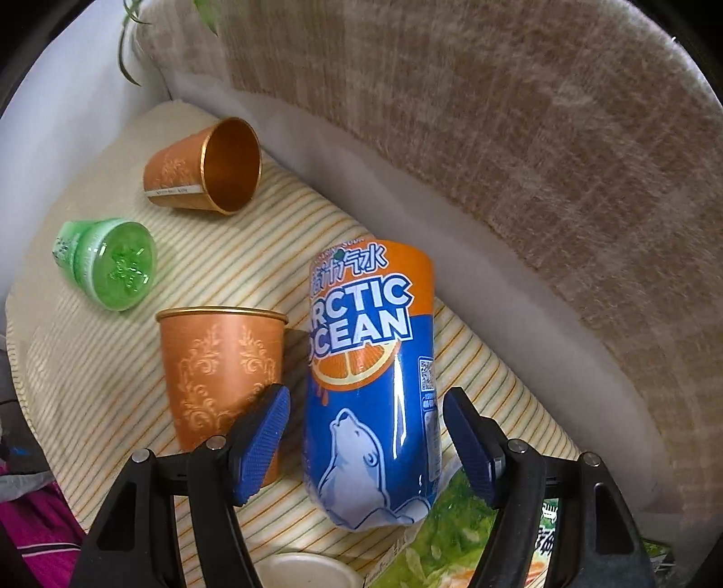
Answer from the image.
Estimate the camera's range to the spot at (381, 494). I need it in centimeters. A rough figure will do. 9 centimeters
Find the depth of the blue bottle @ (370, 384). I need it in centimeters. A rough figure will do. 10 centimeters
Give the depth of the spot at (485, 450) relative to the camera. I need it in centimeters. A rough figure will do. 7 centimeters
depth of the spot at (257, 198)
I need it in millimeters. 203 millimeters
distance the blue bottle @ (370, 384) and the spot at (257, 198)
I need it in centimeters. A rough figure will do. 18 centimeters
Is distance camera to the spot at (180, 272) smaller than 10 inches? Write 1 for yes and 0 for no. 1
